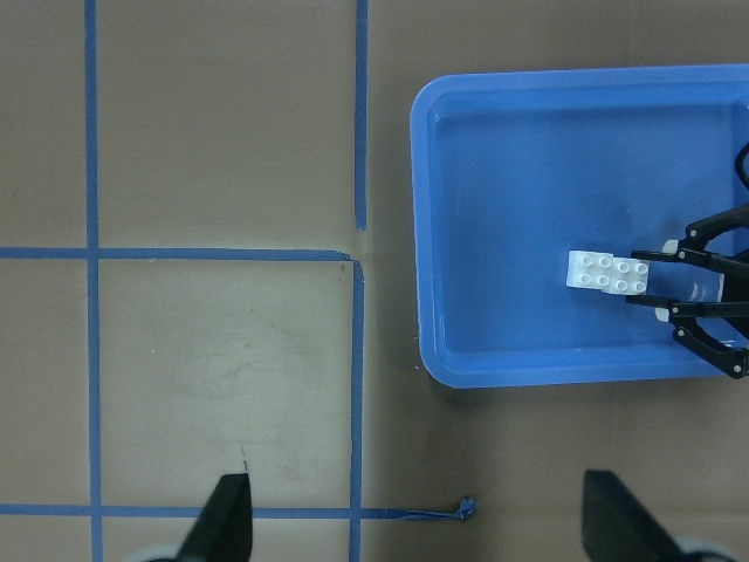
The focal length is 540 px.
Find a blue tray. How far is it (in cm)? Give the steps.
Location: (540, 166)
Endpoints: (578, 70), (590, 380)
Span in pixels = √((590 - 578)² + (380 - 70)²) = 310 px
Actual span ≈ 26.5 cm
Depth = focal length · actual span / span in pixels = 540 · 26.5 / 310 = 46.2 cm
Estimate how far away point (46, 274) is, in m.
0.492
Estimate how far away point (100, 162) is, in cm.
48.7
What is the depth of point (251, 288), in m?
0.495
